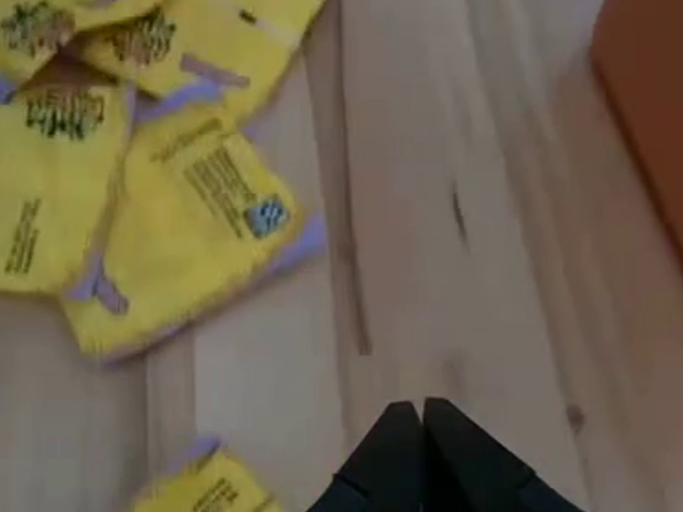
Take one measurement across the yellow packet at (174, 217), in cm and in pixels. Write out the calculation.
Real size ≈ 7.4 cm
Edges: (63, 302), (258, 155)
Size in the image = sqrt((258 - 63)^2 + (302 - 155)^2) = 244 px
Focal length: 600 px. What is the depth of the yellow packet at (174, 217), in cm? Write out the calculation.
Depth = focal length * real size / size in the image = 600 * 7.4 / 244 = 18.2 cm
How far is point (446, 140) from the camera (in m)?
0.222
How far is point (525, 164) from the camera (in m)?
0.222
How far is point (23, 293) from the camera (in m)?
0.179
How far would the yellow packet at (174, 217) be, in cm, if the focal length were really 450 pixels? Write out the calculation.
Depth = focal length * real size / size in the image = 450 * 7.4 / 244 = 13.6 cm
